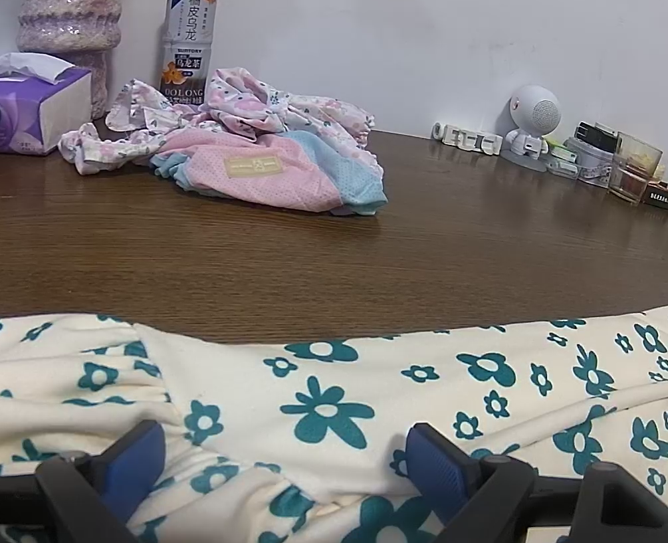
Give me the depth of the brown wooden table at (354, 269). Use centimeters. No need to be exact. Reply in plain English. -> It's roughly 31 centimetres from the lens.
Which is closer: point (450, 246), point (147, 528)? Reply in plain English. -> Point (147, 528), it seems.
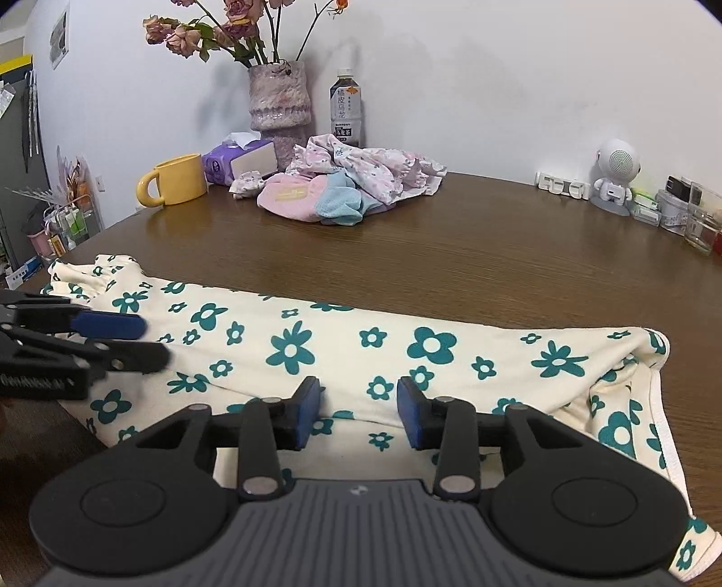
Give me the depth of point (595, 304). Use centimeters. No need to be exact. Reply in plain English. -> It's roughly 24 centimetres from the lens.
Which is closer: point (359, 468), the brown wooden table at (474, 258)? Reply in plain English. -> Point (359, 468), it seems.
